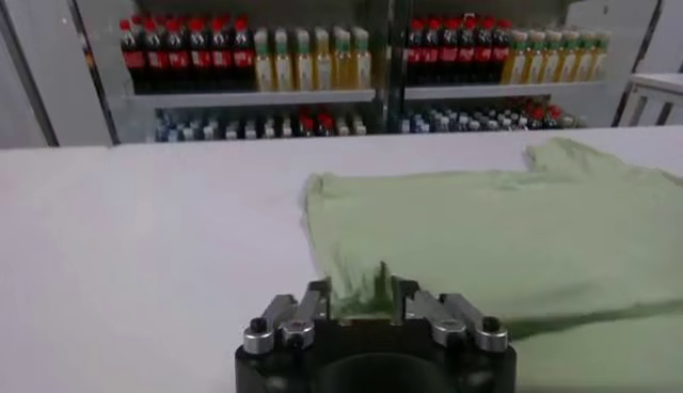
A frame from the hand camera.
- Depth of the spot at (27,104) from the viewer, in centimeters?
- 171.1 cm.
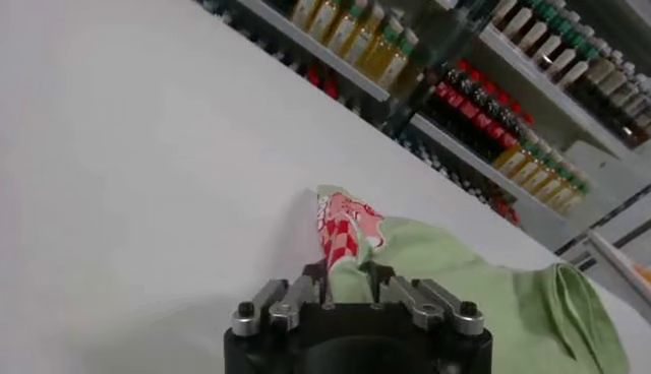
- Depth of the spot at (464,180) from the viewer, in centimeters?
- 154.7 cm.
